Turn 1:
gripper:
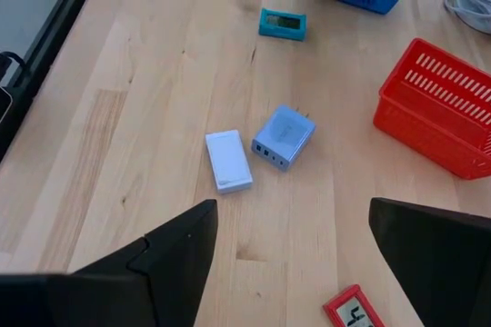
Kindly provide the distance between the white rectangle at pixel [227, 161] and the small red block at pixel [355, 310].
Roughly 17.7 centimetres in a straight line.
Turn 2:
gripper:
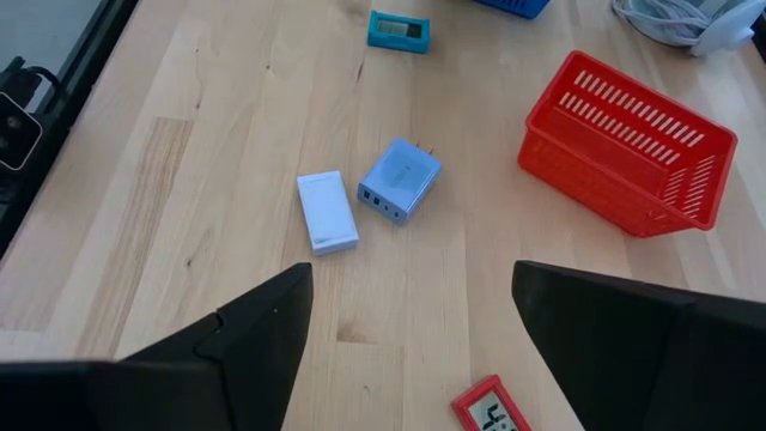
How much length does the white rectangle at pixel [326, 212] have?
My estimate is 6.3 centimetres.
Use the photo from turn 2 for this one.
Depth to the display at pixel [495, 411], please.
Roughly 25.2 centimetres from the viewpoint.
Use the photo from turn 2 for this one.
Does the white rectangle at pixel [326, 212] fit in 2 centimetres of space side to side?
nope
